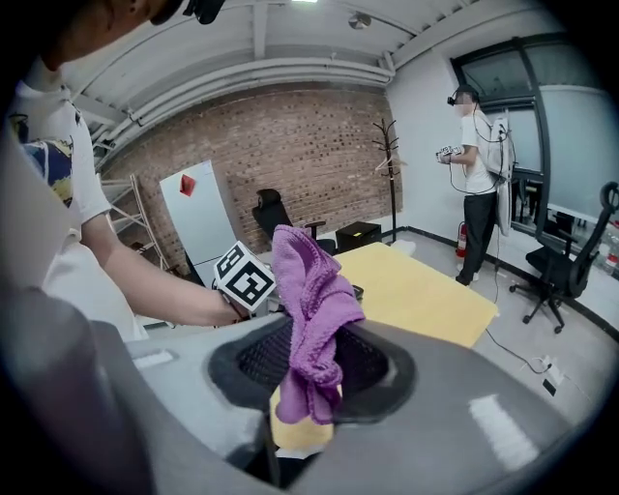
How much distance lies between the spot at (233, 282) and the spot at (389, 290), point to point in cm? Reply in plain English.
Between the spot at (233, 282) and the spot at (389, 290), the distance is 44.6 centimeters.

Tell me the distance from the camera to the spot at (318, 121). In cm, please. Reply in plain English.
Seen from the camera, the spot at (318, 121) lies at a depth of 159.0 centimeters.

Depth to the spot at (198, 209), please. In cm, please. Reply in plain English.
From the viewpoint of this photo, the spot at (198, 209) is 106.5 centimeters away.

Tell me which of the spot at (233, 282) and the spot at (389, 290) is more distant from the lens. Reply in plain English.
Checking the spot at (233, 282) against the spot at (389, 290), the farther from the camera turns out to be the spot at (389, 290).

